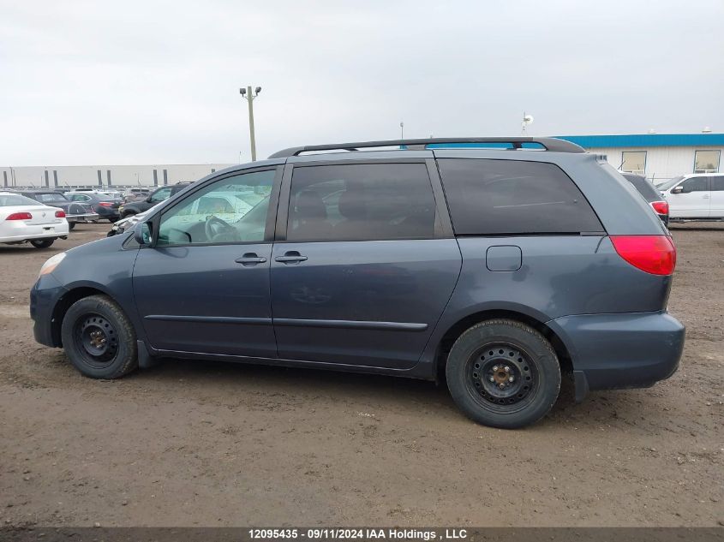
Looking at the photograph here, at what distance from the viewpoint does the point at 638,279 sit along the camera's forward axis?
3314mm

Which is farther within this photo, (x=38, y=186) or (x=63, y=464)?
(x=38, y=186)

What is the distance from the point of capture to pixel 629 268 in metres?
3.32

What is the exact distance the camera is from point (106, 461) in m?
3.21

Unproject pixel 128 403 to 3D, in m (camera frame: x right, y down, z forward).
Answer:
(-1.70, 0.97, 4.06)

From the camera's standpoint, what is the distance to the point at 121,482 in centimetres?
299

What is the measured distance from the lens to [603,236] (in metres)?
3.39

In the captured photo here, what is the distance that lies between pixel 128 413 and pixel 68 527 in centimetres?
131

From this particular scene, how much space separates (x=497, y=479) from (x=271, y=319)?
1851mm

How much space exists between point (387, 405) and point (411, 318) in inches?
29.5

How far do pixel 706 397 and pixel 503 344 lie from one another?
179 cm

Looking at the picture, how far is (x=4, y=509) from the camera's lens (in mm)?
2746

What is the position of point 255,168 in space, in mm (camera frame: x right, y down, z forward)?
(-801, -775, 4184)

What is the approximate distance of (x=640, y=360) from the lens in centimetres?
334

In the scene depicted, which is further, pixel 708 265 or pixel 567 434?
pixel 708 265

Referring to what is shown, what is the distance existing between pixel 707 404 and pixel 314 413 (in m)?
2.80

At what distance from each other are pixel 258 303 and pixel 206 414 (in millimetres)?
845

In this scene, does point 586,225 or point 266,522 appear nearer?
point 266,522

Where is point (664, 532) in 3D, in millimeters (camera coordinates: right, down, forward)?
(1392, 1202, 2555)

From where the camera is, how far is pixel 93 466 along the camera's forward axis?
315 centimetres

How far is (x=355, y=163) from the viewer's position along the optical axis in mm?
3943

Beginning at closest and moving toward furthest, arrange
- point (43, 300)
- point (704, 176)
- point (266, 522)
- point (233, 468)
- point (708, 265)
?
1. point (266, 522)
2. point (233, 468)
3. point (43, 300)
4. point (708, 265)
5. point (704, 176)

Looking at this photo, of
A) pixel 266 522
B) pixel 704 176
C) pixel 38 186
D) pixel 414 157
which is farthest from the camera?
pixel 38 186
